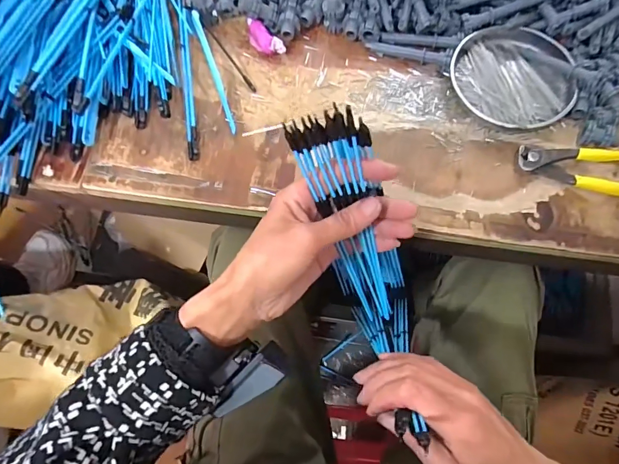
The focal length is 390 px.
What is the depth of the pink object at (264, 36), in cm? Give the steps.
Endpoints: (247, 19), (285, 53)
Actual size: about 5.6 cm
Size in the image = sqrt((285 - 247)^2 + (53 - 19)^2) = 51 px
Distance from the camera = focal length * actual size / size in the image = 390 * 5.6 / 51 = 42.8 cm
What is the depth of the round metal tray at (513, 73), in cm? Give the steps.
Endpoints: (450, 79), (575, 80)
Actual size: about 13.3 cm
Size in the image = sqrt((575 - 450)^2 + (80 - 79)^2) = 125 px
Distance from the camera = focal length * actual size / size in the image = 390 * 13.3 / 125 = 41.5 cm
